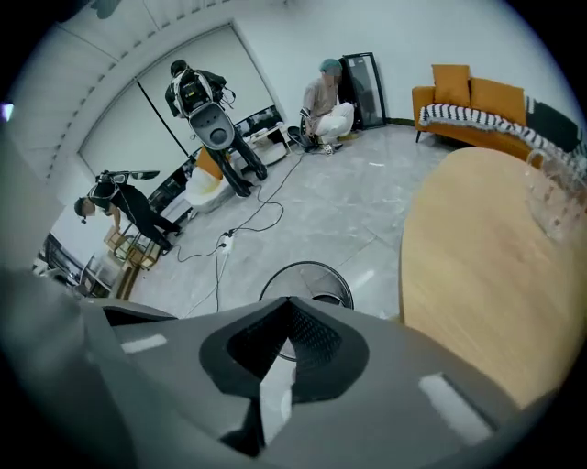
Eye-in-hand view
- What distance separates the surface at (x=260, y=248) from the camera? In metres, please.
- 0.863 metres, roughly.
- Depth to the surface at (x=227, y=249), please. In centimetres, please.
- Estimated at 99.7 centimetres.
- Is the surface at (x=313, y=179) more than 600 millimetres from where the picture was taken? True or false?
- True.
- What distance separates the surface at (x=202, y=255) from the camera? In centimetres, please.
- Its depth is about 112.1 centimetres.
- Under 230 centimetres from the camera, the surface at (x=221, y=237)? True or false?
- True.
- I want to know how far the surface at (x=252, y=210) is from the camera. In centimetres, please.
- 123.3 centimetres.
